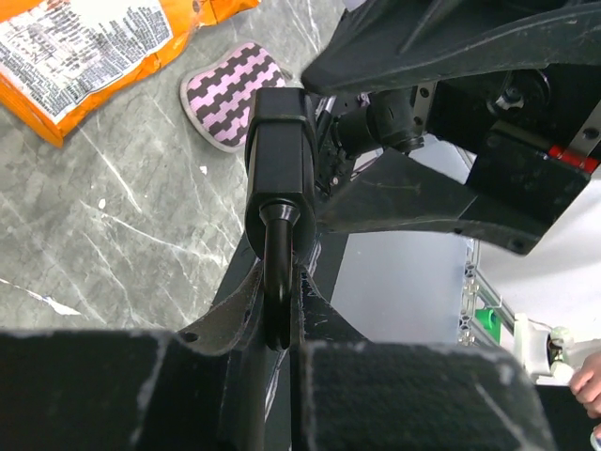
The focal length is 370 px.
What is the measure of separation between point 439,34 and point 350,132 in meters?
0.385

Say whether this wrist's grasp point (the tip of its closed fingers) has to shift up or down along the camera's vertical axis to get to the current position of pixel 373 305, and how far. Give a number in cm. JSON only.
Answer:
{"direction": "down", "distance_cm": 9.9}

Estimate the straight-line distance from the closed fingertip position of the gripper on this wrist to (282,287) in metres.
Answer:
0.042

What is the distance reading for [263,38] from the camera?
0.467 metres

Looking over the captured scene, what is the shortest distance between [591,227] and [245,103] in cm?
119.1

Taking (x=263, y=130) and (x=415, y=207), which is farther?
(x=415, y=207)

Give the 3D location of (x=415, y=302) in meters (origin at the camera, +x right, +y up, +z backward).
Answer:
(0.202, -0.129, -0.639)

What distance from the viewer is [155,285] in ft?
1.076

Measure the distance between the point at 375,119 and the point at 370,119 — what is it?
10 millimetres

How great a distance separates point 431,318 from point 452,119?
1.764 ft

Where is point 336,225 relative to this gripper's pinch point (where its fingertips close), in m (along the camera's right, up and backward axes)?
(0.027, 0.019, -0.056)

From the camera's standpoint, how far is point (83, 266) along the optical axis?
0.948 ft

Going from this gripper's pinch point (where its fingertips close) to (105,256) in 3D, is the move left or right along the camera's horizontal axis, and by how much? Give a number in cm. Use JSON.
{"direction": "left", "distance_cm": 15.4}

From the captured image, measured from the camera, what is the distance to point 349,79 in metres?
0.124

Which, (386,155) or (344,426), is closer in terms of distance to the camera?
(344,426)

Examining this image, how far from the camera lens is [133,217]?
323mm

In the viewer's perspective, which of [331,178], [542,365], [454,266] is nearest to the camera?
[331,178]

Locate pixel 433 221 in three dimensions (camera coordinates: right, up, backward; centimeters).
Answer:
(7.4, 0.4, -20.2)

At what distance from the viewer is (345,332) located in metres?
0.081

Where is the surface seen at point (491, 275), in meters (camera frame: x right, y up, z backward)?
(0.786, -0.195, -1.491)

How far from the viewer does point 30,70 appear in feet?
0.816

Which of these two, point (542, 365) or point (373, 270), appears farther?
point (542, 365)

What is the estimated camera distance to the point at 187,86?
36.5 cm

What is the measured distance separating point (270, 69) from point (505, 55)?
14.12 inches

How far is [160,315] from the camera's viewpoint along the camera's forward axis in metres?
0.327

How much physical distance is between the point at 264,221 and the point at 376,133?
1.338ft

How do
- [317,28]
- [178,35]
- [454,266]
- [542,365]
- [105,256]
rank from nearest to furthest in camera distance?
[105,256] → [178,35] → [317,28] → [454,266] → [542,365]
